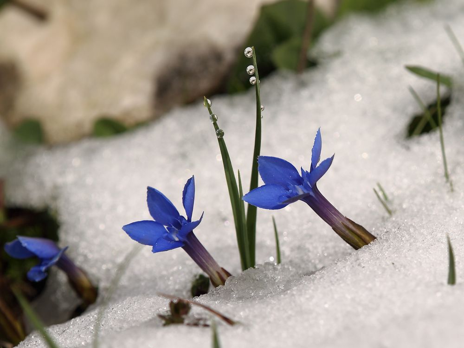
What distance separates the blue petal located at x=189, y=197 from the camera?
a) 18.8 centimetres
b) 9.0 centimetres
a
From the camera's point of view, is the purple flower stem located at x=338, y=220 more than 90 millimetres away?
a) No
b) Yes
b
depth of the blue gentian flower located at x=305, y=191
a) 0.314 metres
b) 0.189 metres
b
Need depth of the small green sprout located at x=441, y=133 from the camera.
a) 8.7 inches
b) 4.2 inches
a
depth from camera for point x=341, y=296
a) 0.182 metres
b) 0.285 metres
a
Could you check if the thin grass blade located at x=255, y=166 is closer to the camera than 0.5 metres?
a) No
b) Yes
b
